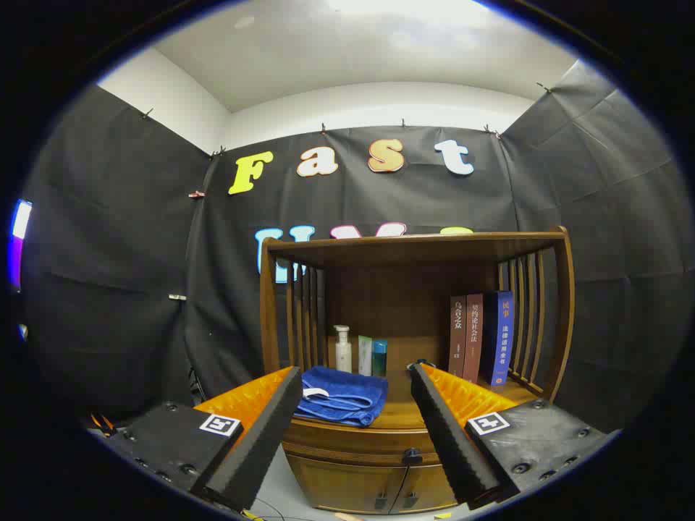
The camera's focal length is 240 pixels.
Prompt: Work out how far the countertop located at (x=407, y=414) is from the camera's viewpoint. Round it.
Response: 35 centimeters

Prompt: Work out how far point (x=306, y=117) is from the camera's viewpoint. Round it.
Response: 149 centimeters

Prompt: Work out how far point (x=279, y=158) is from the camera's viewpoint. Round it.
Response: 136 centimeters

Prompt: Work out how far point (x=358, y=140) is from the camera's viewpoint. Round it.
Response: 130 centimeters

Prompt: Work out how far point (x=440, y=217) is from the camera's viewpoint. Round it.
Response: 109 centimeters

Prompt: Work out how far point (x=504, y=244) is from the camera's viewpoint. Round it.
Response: 38 centimeters

